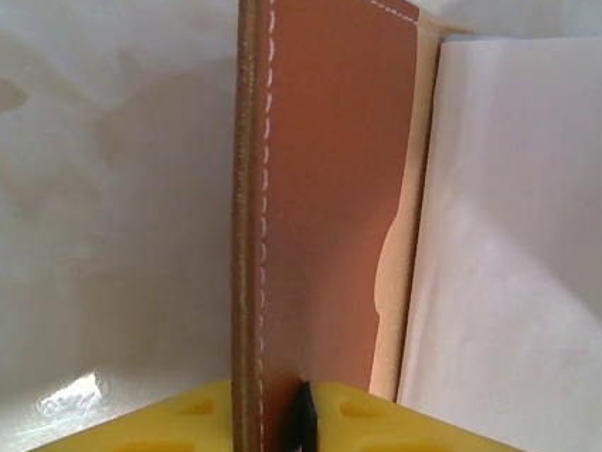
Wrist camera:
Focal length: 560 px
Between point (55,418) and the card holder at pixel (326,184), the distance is 7 cm.
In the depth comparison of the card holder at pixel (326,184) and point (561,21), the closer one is the card holder at pixel (326,184).
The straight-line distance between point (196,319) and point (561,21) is 12 cm.
